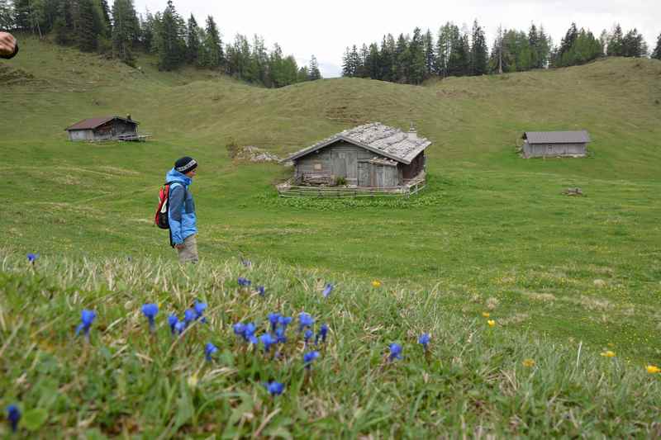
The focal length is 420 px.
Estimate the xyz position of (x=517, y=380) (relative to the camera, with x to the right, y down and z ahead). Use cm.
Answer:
(142, 122, 319)

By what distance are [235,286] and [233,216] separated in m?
26.1

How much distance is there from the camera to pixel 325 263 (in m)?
17.0

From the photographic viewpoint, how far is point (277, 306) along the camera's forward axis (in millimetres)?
3668

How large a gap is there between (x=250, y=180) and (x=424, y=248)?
27.1 meters

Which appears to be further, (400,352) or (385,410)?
(400,352)

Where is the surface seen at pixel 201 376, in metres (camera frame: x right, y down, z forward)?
(-0.73, 0.89, 2.37)

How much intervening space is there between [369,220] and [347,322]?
23.8 m

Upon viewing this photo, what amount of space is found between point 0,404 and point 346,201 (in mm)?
32159

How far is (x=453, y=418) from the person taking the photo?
2664 millimetres

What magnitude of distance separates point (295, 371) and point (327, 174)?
36921 millimetres

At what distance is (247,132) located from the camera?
233 feet

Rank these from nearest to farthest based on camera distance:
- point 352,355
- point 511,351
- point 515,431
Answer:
point 515,431 < point 352,355 < point 511,351

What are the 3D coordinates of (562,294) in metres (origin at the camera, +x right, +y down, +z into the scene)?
(6.98, 2.24, 12.64)

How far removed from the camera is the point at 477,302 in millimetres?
11828

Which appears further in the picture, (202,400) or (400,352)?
(400,352)

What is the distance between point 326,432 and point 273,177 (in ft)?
141

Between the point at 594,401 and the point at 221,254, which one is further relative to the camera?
the point at 221,254

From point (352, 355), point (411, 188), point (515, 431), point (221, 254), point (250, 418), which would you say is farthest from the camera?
point (411, 188)

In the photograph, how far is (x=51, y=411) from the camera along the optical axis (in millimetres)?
1810

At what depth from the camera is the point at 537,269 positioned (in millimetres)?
15617

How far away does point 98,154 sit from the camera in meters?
55.6

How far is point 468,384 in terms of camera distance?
125 inches
